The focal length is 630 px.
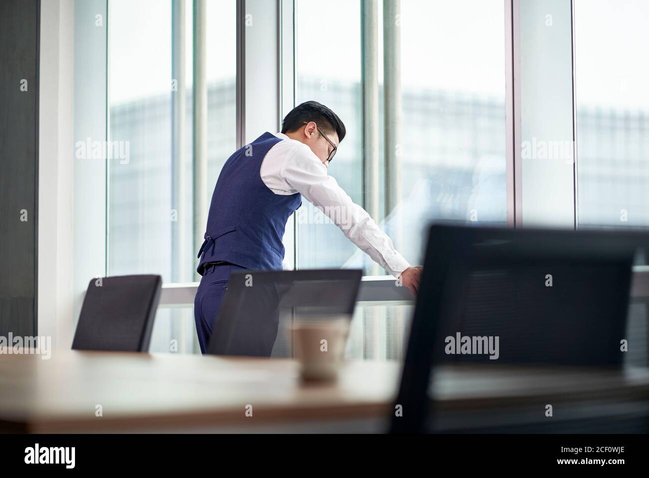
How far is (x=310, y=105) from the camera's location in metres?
2.56

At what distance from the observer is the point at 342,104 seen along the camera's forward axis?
10.5ft

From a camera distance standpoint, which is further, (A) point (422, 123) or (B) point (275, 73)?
(B) point (275, 73)

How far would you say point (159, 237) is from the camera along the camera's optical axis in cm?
400

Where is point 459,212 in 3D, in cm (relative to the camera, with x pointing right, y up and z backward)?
(60, 12, -277)

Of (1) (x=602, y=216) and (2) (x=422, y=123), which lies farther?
(2) (x=422, y=123)

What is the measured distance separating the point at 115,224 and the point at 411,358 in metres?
4.07

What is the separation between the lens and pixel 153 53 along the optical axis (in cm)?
407

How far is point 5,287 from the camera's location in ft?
13.7

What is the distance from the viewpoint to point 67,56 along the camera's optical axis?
4.30 meters

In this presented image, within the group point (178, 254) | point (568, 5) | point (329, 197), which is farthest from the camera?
point (178, 254)

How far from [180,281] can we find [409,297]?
3434 millimetres

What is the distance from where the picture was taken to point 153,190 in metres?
4.06

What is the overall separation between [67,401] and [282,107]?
9.86ft

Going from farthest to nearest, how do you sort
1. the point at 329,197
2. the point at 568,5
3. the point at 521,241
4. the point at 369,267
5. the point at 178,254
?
the point at 178,254, the point at 369,267, the point at 568,5, the point at 329,197, the point at 521,241

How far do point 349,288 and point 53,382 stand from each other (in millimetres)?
645

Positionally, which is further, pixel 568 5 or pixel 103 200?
pixel 103 200

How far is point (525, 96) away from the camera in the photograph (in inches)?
104

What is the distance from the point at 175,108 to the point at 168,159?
33 centimetres

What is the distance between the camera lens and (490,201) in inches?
106

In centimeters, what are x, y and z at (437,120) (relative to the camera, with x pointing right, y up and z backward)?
(52, 54, -287)

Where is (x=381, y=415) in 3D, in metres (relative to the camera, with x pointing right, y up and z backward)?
(0.05, -0.16, -0.56)
